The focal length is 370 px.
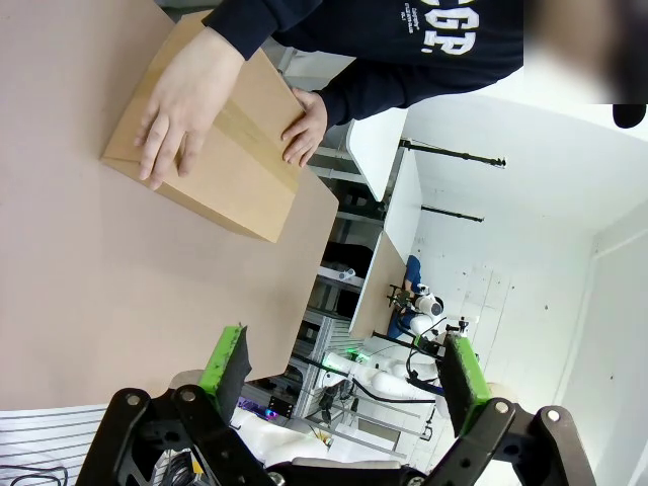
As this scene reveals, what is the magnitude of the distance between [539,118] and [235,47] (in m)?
1.977

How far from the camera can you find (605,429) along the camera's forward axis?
1.566 meters

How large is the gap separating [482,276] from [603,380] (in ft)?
4.733

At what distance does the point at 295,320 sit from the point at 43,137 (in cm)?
89.7

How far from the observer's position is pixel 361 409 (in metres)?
2.882

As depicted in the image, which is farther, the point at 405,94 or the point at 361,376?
the point at 361,376

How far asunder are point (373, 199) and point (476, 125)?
4.221 ft

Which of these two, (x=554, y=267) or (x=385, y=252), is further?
(x=554, y=267)

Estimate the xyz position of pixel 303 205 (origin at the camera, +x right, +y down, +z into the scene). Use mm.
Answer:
(-60, -117, 990)

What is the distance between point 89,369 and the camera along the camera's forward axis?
0.463m

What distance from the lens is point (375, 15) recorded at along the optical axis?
1.556ft

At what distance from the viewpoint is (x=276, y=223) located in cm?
68.3

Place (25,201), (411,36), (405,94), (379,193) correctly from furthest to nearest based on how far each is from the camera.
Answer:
(379,193) > (405,94) > (411,36) > (25,201)

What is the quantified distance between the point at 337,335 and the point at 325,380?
0.892ft

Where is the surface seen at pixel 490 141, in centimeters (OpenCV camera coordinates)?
(108.0, -70.0, 217.1)

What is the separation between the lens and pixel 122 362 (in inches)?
20.71

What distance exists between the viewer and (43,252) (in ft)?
1.203

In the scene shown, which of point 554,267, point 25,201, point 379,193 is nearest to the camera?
point 25,201

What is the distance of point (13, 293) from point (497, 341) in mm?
3254

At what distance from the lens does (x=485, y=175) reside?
8.733ft

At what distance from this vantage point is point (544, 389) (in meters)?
2.610

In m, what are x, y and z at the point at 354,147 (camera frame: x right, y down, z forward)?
(0.104, -0.353, 1.251)

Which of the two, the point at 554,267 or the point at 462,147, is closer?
the point at 462,147
